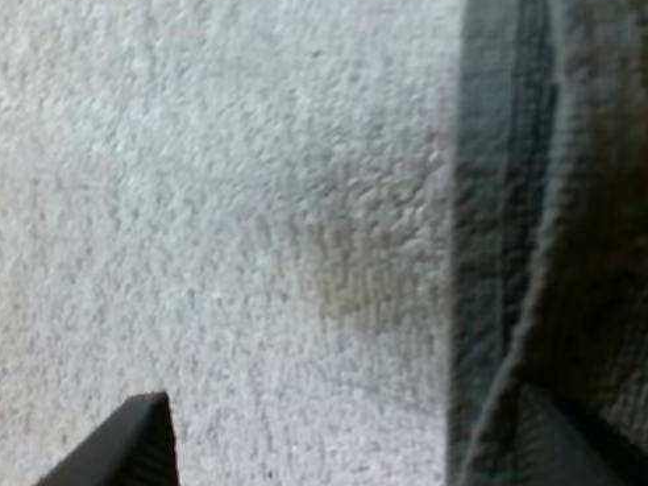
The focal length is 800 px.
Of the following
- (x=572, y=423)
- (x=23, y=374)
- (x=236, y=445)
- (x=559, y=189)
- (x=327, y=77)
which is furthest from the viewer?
(x=23, y=374)

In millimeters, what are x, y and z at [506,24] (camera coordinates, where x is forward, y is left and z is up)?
(136, -30, 36)

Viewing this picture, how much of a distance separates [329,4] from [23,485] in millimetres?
165

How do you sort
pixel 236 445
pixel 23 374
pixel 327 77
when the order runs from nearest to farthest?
1. pixel 327 77
2. pixel 236 445
3. pixel 23 374

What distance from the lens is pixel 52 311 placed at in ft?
0.682

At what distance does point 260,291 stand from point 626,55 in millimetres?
87

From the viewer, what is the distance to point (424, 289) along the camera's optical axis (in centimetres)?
15.6

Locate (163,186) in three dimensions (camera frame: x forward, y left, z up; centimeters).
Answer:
(18.1, 3.6, 1.3)

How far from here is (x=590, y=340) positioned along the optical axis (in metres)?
0.141

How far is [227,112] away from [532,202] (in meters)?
0.066

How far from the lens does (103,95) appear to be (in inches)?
7.21

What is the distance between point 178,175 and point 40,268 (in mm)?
54

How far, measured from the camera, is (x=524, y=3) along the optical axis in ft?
0.438

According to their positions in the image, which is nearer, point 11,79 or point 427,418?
point 427,418

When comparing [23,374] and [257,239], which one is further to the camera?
[23,374]

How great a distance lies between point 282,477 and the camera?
7.26 inches

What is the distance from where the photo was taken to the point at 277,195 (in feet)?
0.548

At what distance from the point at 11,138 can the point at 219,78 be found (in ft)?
0.216

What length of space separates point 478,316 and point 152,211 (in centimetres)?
8.0

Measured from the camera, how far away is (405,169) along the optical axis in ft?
0.499

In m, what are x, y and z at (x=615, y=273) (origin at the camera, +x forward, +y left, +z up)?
(0.137, -0.049, -0.005)

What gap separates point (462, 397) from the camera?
0.155m
